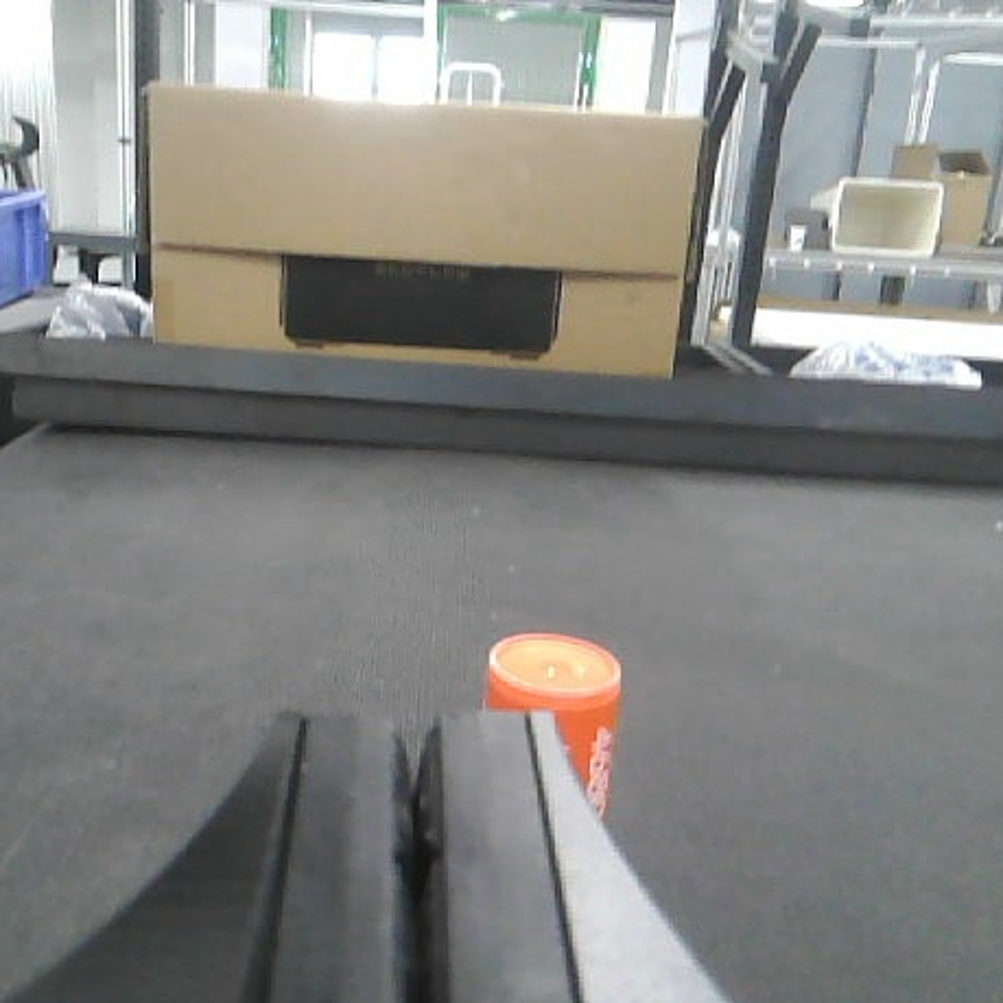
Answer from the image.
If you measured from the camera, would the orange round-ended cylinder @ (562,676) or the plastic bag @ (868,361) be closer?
The orange round-ended cylinder.
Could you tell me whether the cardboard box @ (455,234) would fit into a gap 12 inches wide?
Yep.
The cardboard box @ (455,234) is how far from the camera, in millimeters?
915 millimeters.
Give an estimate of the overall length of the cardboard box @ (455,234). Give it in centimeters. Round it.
46 centimeters.
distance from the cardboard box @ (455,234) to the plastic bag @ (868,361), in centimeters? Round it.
101 centimeters.
